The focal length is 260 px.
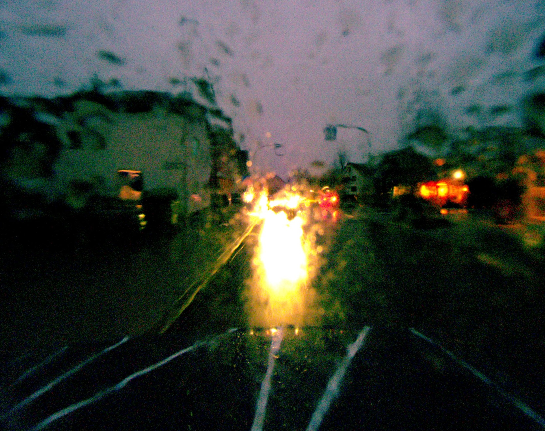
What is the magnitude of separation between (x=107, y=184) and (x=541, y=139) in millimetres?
20767

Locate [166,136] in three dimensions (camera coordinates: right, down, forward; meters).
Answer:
(-6.13, -4.58, 14.91)

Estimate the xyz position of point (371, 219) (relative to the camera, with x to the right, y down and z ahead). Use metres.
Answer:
(5.94, 0.24, 15.23)

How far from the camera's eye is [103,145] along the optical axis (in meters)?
14.9

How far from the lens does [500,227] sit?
10.8 m

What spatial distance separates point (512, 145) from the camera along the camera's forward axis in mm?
35794

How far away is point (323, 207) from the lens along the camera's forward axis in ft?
95.7

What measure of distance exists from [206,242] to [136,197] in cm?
358

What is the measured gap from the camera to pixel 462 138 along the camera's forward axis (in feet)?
118

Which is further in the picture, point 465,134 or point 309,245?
point 465,134

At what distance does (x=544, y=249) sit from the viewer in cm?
538

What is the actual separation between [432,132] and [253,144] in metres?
14.2

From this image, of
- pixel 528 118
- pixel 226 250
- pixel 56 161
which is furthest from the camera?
pixel 56 161

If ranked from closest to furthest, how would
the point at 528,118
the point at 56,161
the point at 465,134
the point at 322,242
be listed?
the point at 322,242, the point at 528,118, the point at 56,161, the point at 465,134

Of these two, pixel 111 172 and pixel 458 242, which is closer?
pixel 458 242

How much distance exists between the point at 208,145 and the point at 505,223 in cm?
2015

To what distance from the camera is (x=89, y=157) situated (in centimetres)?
1474

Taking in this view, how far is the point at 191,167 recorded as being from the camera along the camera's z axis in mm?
15964

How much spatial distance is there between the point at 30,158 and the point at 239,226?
12.2m

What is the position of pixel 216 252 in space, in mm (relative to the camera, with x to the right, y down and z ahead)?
(-1603, 1054, 7572)

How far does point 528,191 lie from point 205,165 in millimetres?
19272

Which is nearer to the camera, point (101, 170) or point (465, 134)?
point (101, 170)

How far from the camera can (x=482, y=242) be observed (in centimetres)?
811
